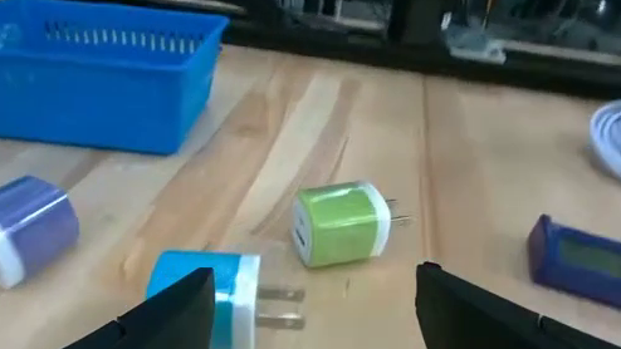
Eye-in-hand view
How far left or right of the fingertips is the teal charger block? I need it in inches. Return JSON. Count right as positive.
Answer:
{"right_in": -1.1}
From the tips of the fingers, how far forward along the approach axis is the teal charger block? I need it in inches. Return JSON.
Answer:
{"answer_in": 1.0}
